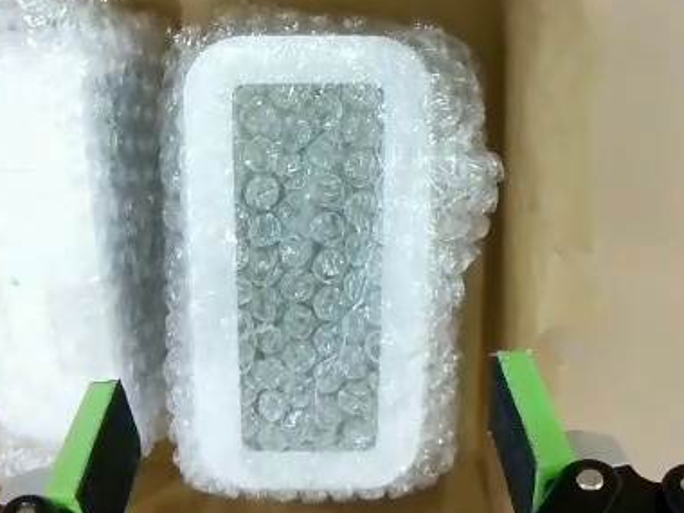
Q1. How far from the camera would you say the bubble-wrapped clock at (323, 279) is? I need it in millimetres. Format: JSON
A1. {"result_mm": 178}

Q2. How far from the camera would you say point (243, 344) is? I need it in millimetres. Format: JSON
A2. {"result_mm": 183}

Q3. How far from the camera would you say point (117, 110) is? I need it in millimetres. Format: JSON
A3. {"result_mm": 165}

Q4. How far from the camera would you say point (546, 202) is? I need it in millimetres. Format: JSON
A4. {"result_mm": 162}

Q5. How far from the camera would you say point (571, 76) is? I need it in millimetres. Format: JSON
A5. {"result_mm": 136}

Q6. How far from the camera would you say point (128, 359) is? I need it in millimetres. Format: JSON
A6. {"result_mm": 189}

